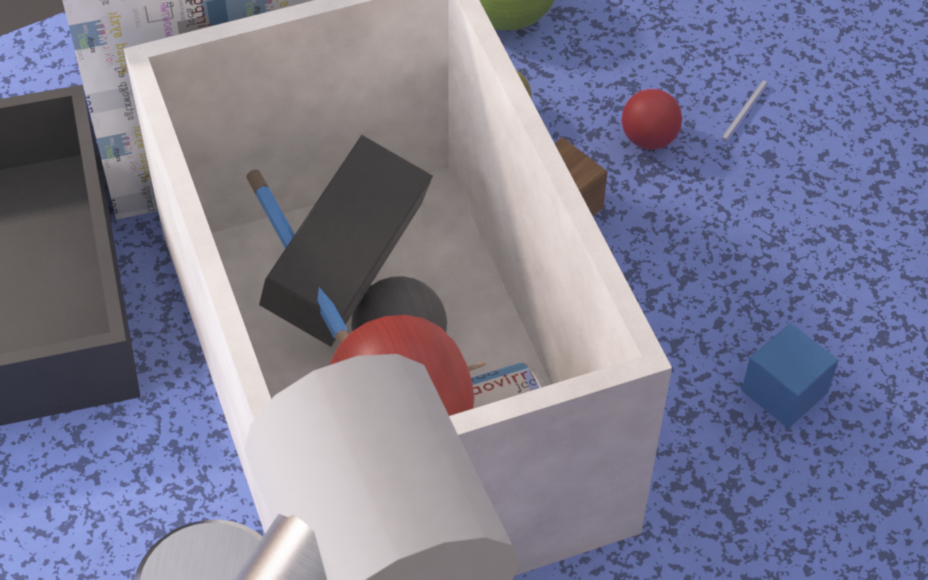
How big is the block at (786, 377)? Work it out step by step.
Real size: about 4.9 cm
Opposite edges: (763, 407), (815, 342)
Size in pixels = sqrt((815 - 763)^2 + (407 - 342)^2) = 83 px
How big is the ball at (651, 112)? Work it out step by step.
Real size: about 3.9 cm
Opposite edges: (651, 88), (651, 148)
Size in pixels = 148 - 88 = 60 px
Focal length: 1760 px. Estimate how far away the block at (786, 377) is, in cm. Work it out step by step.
Distance = focal length * real size / size in pixels = 1760 * 4.9 / 83 = 103.9 cm
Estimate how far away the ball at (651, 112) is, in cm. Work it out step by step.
Distance = focal length * real size / size in pixels = 1760 * 3.9 / 60 = 114.4 cm
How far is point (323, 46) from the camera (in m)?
1.021
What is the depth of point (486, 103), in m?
1.010
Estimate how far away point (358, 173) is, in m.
1.020
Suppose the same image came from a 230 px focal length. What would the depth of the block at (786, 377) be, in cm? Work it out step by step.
Distance = focal length * real size / size in pixels = 230 * 4.9 / 83 = 13.6 cm
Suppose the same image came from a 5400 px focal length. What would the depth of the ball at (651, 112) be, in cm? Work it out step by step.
Distance = focal length * real size / size in pixels = 5400 * 3.9 / 60 = 351.0 cm
